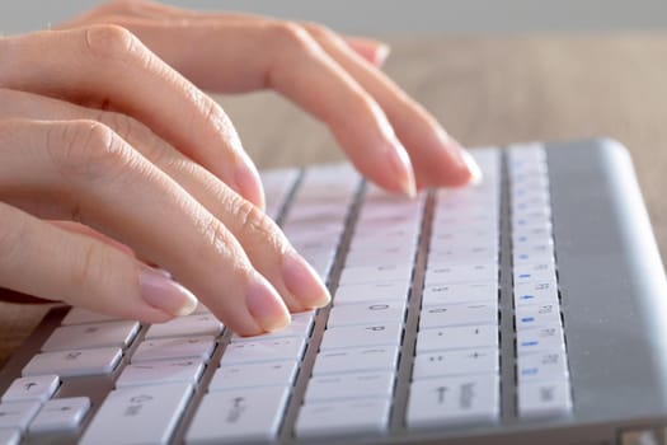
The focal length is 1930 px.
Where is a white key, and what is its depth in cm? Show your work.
Position in the image: (74, 362)
Endpoints: (23, 368), (121, 356)
Size in pixels = sqrt((121 - 23)^2 + (368 - 356)^2) = 99 px
Real size: about 1.5 cm
Distance from the camera = focal length * real size / size in pixels = 1930 * 1.5 / 99 = 29.2 cm
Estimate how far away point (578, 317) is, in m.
0.287
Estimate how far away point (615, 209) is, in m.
0.344
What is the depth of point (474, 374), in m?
0.268
